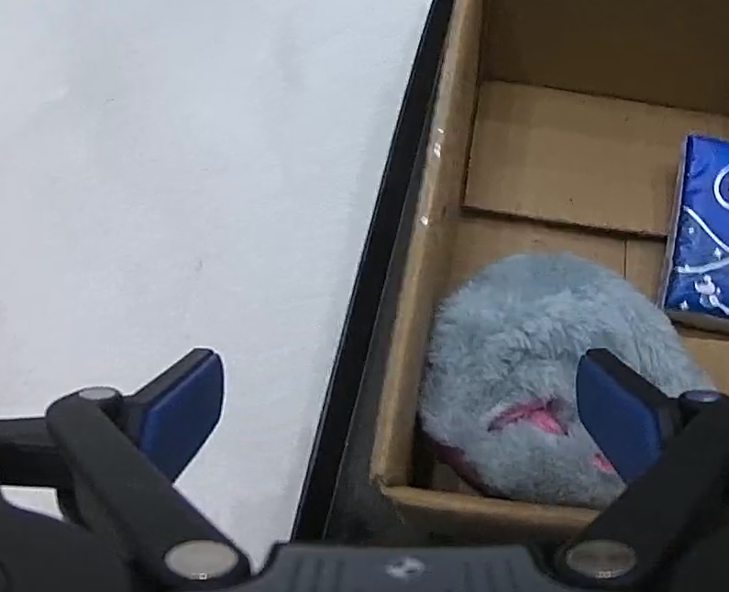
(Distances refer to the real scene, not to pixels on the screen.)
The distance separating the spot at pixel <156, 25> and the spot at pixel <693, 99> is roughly 11.4in.
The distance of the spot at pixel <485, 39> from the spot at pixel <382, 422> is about 7.1in.
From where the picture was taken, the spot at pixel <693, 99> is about 10.6in away.
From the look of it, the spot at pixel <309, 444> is 10.0in from the camera.
